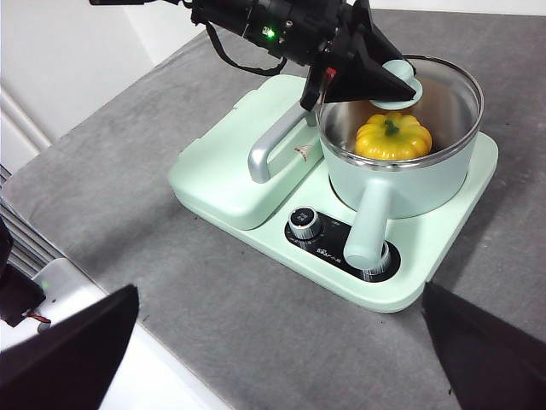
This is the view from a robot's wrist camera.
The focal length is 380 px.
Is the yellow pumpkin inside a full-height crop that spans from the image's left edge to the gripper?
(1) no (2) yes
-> (1) no
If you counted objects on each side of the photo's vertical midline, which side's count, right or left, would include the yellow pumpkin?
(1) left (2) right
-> (2) right
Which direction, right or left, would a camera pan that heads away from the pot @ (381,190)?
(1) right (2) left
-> (2) left
